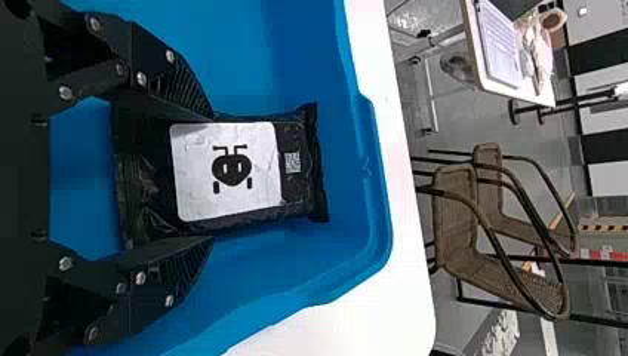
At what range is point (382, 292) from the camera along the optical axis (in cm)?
34.2

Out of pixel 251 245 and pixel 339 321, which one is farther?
pixel 339 321

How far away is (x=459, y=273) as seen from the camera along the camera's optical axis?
114.3 cm

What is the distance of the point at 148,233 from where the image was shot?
0.575 feet

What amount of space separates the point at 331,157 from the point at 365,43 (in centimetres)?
17.7

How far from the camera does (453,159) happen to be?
7.356 ft

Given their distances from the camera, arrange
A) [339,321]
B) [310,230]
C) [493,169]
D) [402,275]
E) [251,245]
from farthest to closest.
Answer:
[493,169], [402,275], [339,321], [310,230], [251,245]

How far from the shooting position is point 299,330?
0.263 m

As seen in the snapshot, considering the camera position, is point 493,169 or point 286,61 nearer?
point 286,61

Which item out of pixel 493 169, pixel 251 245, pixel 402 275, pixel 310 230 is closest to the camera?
pixel 251 245

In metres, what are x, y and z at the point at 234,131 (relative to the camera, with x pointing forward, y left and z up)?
(0.200, 0.052, 0.028)

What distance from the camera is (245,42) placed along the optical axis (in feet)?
0.839

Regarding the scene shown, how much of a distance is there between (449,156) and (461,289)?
890 millimetres

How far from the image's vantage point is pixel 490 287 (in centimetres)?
107.8

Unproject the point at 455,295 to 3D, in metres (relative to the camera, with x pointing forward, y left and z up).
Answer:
(2.069, -0.887, -0.771)

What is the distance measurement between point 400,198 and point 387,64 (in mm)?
160

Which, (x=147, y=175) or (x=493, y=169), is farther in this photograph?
(x=493, y=169)

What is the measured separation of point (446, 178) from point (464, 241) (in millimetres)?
295

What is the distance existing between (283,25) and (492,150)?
1565mm

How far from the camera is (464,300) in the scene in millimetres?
2034

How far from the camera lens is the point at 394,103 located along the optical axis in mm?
388

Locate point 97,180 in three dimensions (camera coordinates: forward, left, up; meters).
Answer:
(0.175, 0.121, -0.002)

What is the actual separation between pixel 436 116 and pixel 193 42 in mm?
2055
